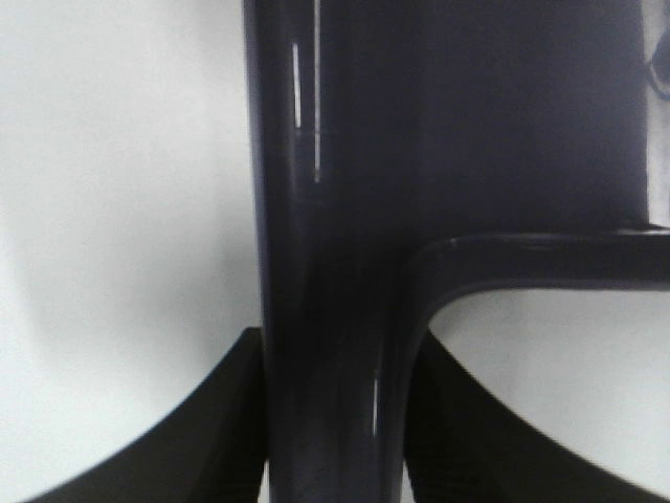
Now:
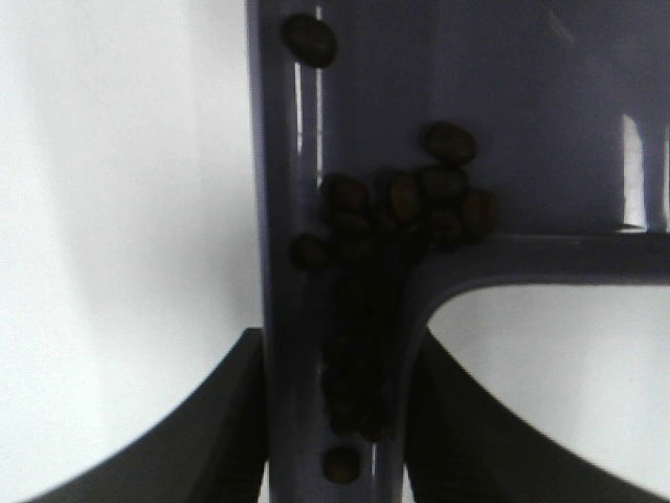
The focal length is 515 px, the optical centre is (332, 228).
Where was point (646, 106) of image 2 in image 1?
out of view
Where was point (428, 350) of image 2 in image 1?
on the gripper
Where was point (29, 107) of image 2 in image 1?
out of view
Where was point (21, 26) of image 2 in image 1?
out of view
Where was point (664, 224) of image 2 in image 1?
out of view
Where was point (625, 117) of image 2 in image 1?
out of view
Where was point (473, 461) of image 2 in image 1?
on the gripper
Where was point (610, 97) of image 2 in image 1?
out of view
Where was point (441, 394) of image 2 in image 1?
on the gripper
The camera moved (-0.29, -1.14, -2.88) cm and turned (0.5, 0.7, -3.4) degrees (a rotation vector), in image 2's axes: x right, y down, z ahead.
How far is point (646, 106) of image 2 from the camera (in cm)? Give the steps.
In image 1: out of view, so can't triangulate
Estimated depth ≈ 11.9 cm
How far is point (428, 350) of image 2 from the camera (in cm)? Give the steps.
In image 1: it moves with the camera, so can't triangulate
Estimated depth ≈ 10.3 cm
